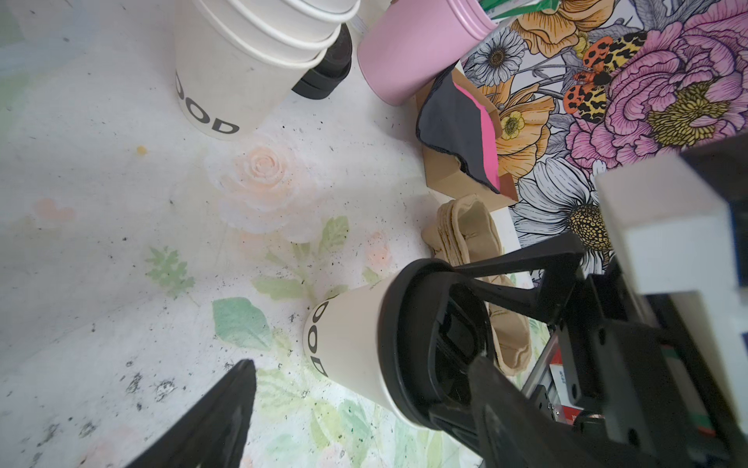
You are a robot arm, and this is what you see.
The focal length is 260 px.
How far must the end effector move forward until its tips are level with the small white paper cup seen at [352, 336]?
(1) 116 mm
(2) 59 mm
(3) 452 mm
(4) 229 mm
2
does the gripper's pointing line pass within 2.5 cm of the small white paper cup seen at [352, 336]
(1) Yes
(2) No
2
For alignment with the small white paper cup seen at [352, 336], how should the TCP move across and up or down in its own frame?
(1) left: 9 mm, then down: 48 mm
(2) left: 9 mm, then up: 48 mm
1
